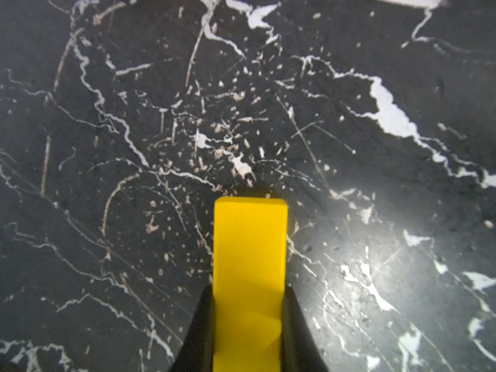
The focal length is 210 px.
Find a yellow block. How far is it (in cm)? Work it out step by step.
Position in the image: (251, 220)
Edge pixels: (213, 284), (284, 285)
Size in the image = √((284 - 213)² + (285 - 284)²) = 71 px
Actual size ≈ 2.7 cm
Depth = focal length · actual size / size in the image = 210 · 2.7 / 71 = 8.0 cm
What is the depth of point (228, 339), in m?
0.082
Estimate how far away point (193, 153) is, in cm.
9.5
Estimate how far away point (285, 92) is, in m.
0.091
